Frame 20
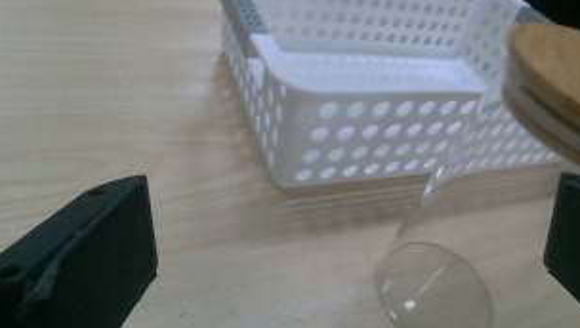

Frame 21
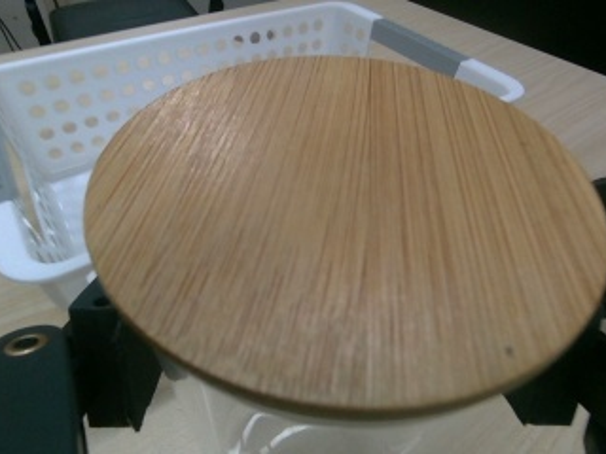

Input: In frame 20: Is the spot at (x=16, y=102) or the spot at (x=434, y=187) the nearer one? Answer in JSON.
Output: {"value": "spot at (x=434, y=187)"}
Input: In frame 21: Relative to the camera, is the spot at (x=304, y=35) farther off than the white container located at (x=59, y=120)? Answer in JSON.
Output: {"value": true}
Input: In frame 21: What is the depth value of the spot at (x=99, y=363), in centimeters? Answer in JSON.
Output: {"value_cm": 7.6}
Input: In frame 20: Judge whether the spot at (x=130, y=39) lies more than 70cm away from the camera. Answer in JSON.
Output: {"value": false}
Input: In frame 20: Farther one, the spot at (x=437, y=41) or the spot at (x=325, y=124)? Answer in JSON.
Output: {"value": "spot at (x=437, y=41)"}
